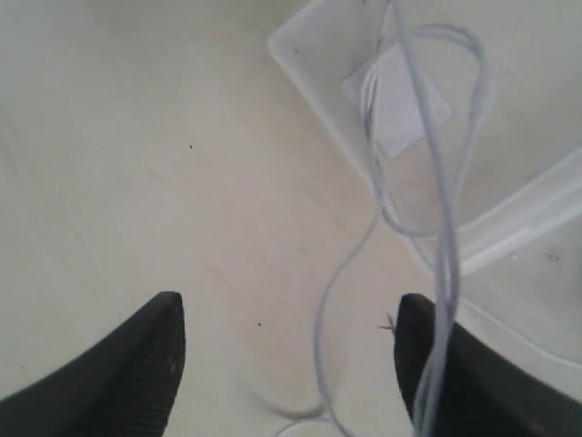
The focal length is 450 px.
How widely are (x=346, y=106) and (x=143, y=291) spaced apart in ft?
0.392

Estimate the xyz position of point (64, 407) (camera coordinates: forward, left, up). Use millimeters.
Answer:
(67, 33, -31)

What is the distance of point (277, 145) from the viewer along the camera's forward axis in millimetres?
167

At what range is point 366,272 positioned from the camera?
0.532 feet

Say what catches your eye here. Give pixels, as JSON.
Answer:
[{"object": "cable", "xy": [446, 229]}]

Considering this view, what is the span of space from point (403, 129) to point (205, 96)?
77 millimetres

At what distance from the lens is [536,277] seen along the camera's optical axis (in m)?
0.143

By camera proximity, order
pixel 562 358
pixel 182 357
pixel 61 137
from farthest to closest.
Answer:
pixel 61 137, pixel 562 358, pixel 182 357

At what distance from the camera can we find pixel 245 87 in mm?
168

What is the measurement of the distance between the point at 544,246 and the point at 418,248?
37mm

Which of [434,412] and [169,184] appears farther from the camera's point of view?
[169,184]

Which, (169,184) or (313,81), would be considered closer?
(313,81)

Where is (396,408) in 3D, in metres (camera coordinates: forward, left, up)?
(0.165, -0.039, -0.076)

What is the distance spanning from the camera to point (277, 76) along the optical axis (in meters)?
0.164

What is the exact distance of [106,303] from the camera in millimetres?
207

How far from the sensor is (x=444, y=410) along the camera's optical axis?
0.089 metres

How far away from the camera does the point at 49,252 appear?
0.707 feet

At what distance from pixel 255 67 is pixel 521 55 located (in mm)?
87
